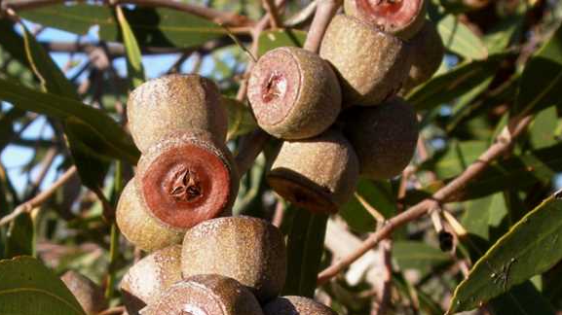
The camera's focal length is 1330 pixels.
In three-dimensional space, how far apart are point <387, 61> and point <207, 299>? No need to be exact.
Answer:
A string stretched from point <387, 61> to point <207, 299> would measure 2 inches.
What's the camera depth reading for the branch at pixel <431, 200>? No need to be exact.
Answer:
The distance from the camera to the branch at pixel <431, 200> comes out to 8 inches.
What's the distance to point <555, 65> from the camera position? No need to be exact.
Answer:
The distance between the lens and point <555, 65> is 8 inches.
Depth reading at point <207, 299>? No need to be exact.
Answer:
Point <207, 299> is at a depth of 6 inches.
